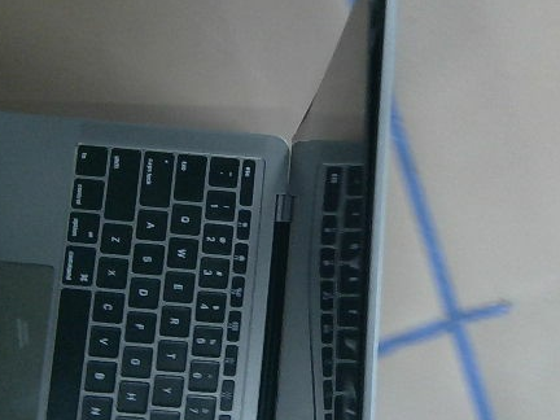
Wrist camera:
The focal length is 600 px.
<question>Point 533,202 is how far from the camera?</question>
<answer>approximately 15.2 inches</answer>
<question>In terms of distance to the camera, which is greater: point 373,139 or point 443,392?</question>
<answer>point 443,392</answer>
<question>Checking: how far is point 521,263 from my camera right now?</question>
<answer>approximately 15.0 inches</answer>
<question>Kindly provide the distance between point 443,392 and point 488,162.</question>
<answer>approximately 5.9 inches</answer>
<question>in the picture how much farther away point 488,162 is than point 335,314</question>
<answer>approximately 9.4 inches</answer>
